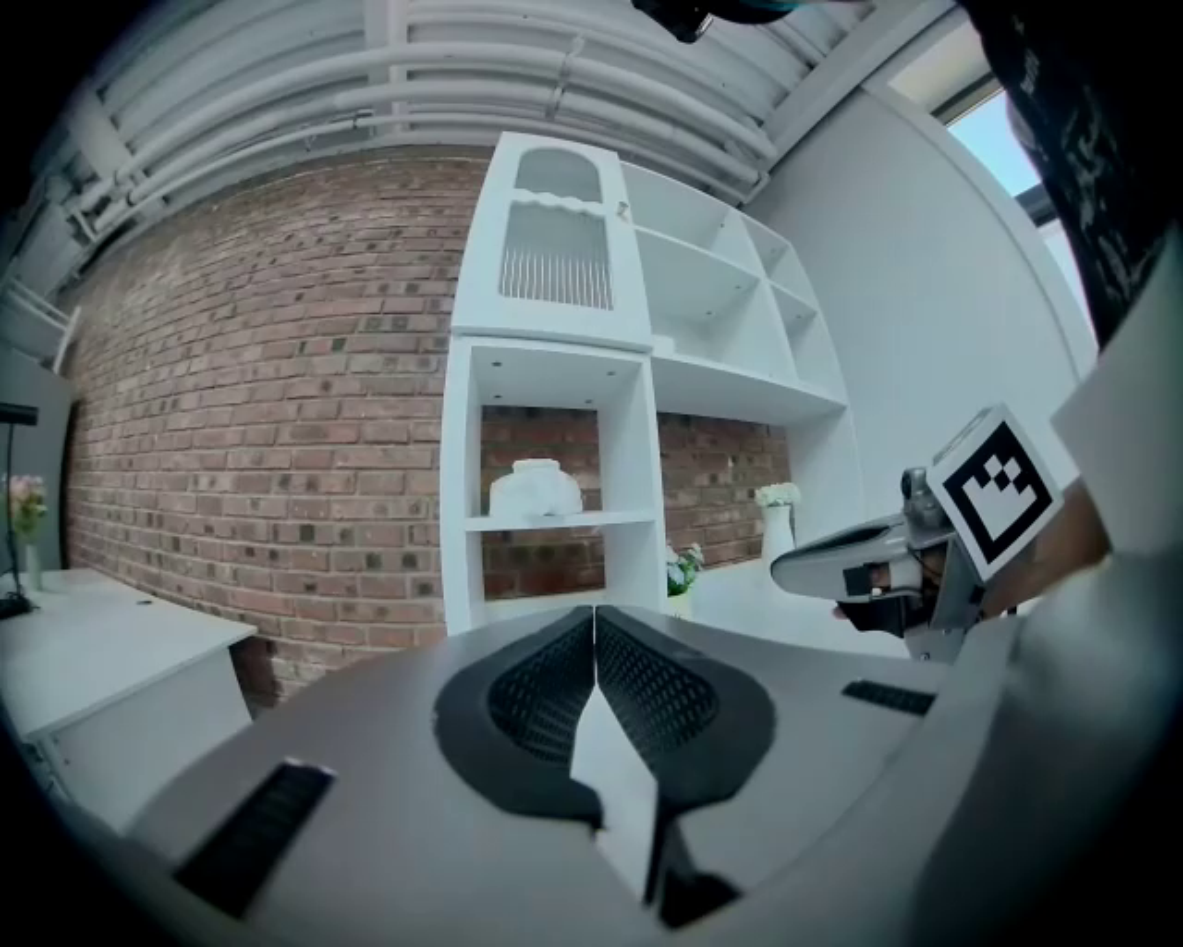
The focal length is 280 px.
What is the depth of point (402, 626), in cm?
51.0
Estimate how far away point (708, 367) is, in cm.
46.2
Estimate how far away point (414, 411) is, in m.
0.58
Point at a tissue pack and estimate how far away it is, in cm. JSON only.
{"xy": [531, 489], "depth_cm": 32.8}
